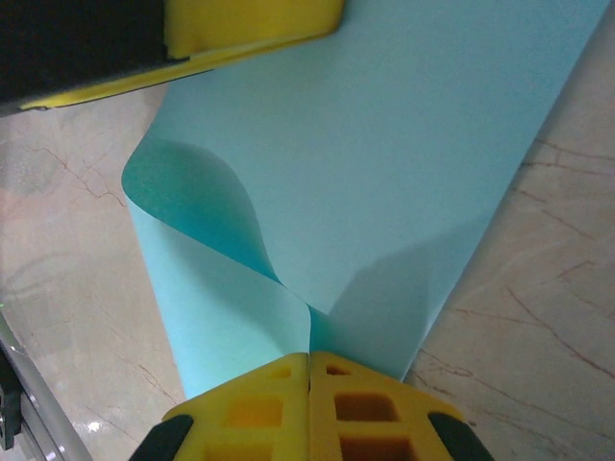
Camera distance of the surface at (x=61, y=117) in inches? Round it. Format: JSON
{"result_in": 7}
What's the distance between the surface at (x=489, y=154) and the surface at (x=237, y=337) in inches? Round it. Format: JSON
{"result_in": 3}
The surface at (x=502, y=204): less than 1.3 in from camera? Format: JSON
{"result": false}
What's the length of the vector from the surface at (x=292, y=39) to the surface at (x=61, y=117) in inches? Round it. Format: JSON
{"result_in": 6}
